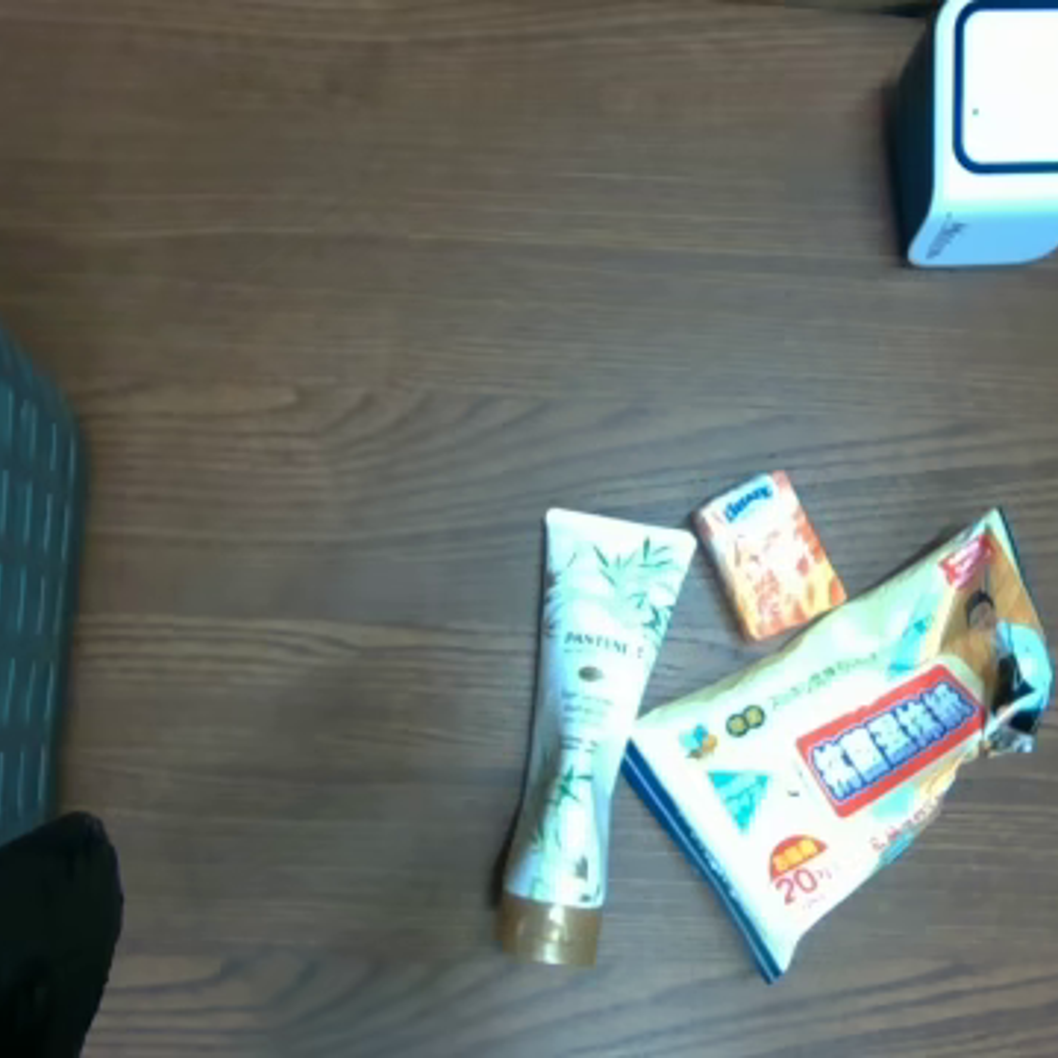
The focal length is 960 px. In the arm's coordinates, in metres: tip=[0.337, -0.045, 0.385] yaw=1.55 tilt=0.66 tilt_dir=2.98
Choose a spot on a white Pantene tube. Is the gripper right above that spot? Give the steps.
White Pantene tube: at (612, 559)
Spot straight below the gripper: (512, 750)
Gap right in the image ≈ 0.047 m
Gap up in the image ≈ 0.095 m
Image right, in the arm's axes = (cos(yaw), sin(yaw)) = (cos(1.55), sin(1.55)) = (0.021, 1.000)
Image up, in the arm's axes = (-sin(yaw), cos(yaw)) = (-1.000, 0.021)
Move = gap right * image right + gap up * image up = 0.047 * (0.021, 1.000) + 0.095 * (-1.000, 0.021) = (-0.094, 0.049) m
New position = tip + move = (0.337, -0.045) + (-0.094, 0.049) = (0.243, 0.004) m
Distance to move = sqrt((-0.094)^2 + 0.049^2) = 0.106 m
Lined up (within 0.02 m)? 0.106 >= 0.02, so no
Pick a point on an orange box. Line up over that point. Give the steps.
Orange box: at (783, 583)
Spot straight below the gripper: (512, 750)
Gap right in the image ≈ 0.133 m
Gap up in the image ≈ 0.085 m
Image right, in the arm's axes = (cos(yaw), sin(yaw)) = (cos(1.55), sin(1.55)) = (0.021, 1.000)
Image up, in the arm's axes = (-sin(yaw), cos(yaw)) = (-1.000, 0.021)
Move = gap right * image right + gap up * image up = 0.133 * (0.021, 1.000) + 0.085 * (-1.000, 0.021) = (-0.082, 0.135) m
New position = tip + move = (0.337, -0.045) + (-0.082, 0.135) = (0.255, 0.090) m
Distance to move = sqrt((-0.082)^2 + 0.135^2) = 0.158 m
Lined up before the move (within 0.02 m)? 0.158 >= 0.02, so no
